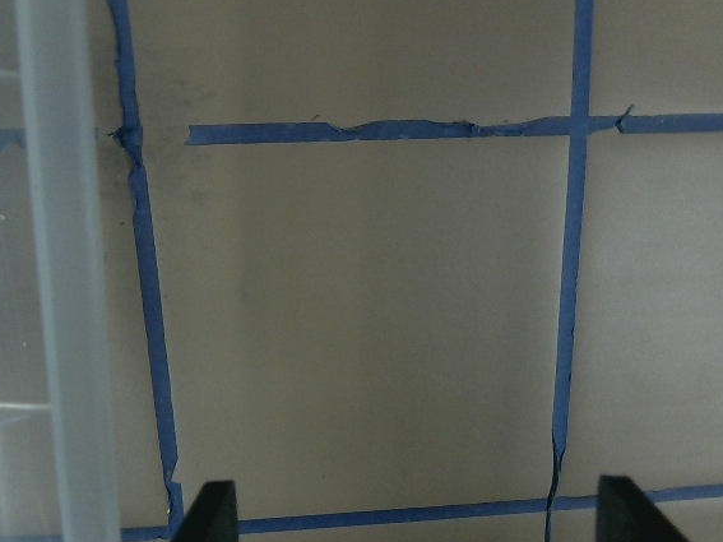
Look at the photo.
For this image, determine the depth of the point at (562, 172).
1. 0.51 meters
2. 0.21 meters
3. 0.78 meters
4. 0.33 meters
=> 4
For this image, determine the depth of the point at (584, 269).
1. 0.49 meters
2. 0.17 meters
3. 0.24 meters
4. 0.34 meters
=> 4
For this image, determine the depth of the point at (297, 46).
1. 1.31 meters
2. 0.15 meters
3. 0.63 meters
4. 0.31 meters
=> 4
